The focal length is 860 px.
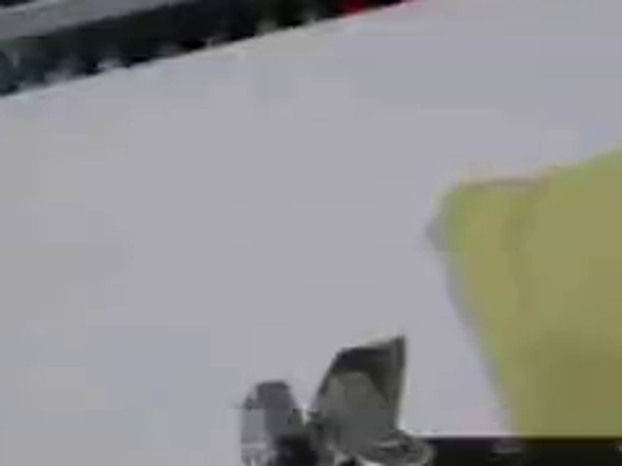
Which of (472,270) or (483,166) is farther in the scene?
(483,166)

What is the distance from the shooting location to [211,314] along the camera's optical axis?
1.249 ft

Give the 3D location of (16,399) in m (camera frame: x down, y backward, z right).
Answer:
(0.063, -0.372, -0.110)

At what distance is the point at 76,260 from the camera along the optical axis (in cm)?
45.0

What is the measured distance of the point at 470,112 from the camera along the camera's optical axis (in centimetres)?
46.4

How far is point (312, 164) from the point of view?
1.528ft

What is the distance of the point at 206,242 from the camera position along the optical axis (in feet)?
1.413

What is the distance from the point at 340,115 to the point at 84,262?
0.159 metres

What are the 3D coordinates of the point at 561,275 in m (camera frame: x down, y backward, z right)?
(0.018, -0.331, 0.099)

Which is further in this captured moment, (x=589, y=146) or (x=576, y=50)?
(x=576, y=50)

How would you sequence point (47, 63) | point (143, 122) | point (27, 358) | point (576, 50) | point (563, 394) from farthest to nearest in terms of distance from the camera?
point (47, 63)
point (143, 122)
point (576, 50)
point (27, 358)
point (563, 394)

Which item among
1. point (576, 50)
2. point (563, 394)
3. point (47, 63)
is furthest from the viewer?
point (47, 63)

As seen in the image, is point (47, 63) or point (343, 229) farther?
point (47, 63)

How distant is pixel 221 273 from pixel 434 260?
0.098 metres

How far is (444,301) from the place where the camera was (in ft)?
1.127

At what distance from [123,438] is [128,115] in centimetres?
29.1

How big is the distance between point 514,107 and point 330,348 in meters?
0.191

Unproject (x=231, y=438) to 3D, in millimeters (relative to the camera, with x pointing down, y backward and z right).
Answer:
(71, -318, -25)

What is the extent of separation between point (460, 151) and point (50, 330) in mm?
204

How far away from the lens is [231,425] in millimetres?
324

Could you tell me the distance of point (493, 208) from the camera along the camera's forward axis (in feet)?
1.248

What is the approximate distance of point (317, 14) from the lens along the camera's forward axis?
50.33 inches

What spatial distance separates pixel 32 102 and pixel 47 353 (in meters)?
0.302
